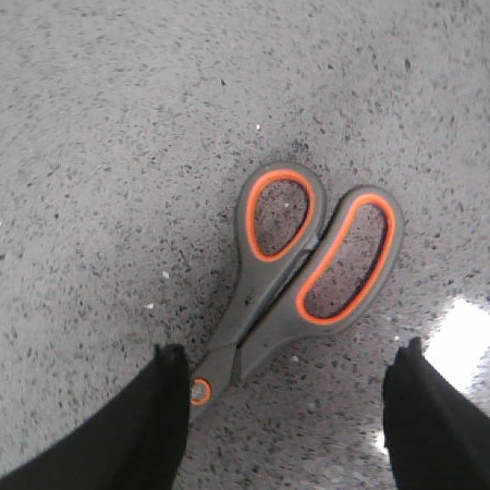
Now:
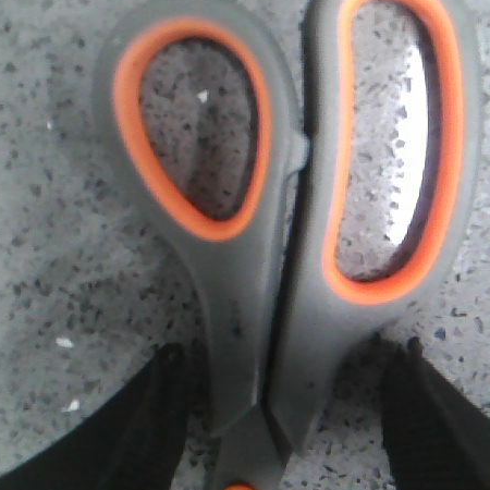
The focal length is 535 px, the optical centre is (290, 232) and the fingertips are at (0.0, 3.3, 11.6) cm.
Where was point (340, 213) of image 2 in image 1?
[316, 277]
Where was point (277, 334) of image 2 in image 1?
[262, 316]
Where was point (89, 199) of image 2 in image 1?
[216, 220]
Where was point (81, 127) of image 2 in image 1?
[230, 192]
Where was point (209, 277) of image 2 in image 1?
[248, 273]
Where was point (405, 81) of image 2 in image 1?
[371, 242]
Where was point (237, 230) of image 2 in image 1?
[271, 260]
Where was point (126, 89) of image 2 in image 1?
[259, 186]
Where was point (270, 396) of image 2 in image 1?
[243, 343]
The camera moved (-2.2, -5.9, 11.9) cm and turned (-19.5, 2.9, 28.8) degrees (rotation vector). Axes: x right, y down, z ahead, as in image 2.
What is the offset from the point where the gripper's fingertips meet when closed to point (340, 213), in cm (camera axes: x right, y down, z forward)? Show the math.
In image 1: (316, 277)
Lens distortion: small
With the camera's turn undone = (316, 277) rotated by (19.5, -2.9, -28.8) degrees = (263, 88)
Shift in y = 88 - 213 = -125 px
Pixels from centre = 88 - 232 = -144 px
Depth = (focal length · move down - pixels from centre · move ahead) / shift = (535 · (-5.9) - (-144) · 11.9) / (-125) = (-3156.5 - (-1713.6)) / (-125) = -1442.9 / (-125) = 11.5 cm
Right of the camera = (x - centre x) · depth / focal length = (340 - 290) · 11.5 / 535 = 1.1 cm
Down from the camera = (y - centre y) · depth / focal length = (213 - 232) · 11.5 / 535 = -0.4 cm
From the fingertips = (right, down, depth) - fingertips = (1.1, -0.4, 11.5) - (0.0, 3.3, 11.6) = (1.1, -3.7, -0.1) cm
Would the fingertips close on that exact spot? no
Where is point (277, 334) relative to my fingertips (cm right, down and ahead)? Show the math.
In image 1: (262, 316)
Lens distortion: small
With the camera's turn undone = (262, 316) rotated by (19.5, -2.9, -28.8) degrees = (234, 150)
Shift in y = 150 - 334 = -184 px
Pixels from centre = 150 - 232 = -82 px
Depth = (focal length · move down - pixels from centre · move ahead) / shift = (535 · (-5.9) - (-82) · 11.9) / (-184) = (-3156.5 - (-975.8)) / (-184) = -2180.7 / (-184) = 11.9 cm
Right of the camera = (x - centre x) · depth / focal length = (277 - 290) · 11.9 / 535 = -0.3 cm
Down from the camera = (y - centre y) · depth / focal length = (334 - 232) · 11.9 / 535 = 2.3 cm
From the fingertips = (right, down, depth) - fingertips = (-0.3, 2.3, 11.9) - (0.0, 3.3, 11.6) = (-0.3, -1.0, 0.3) cm
Would the fingertips close on that exact spot? maybe
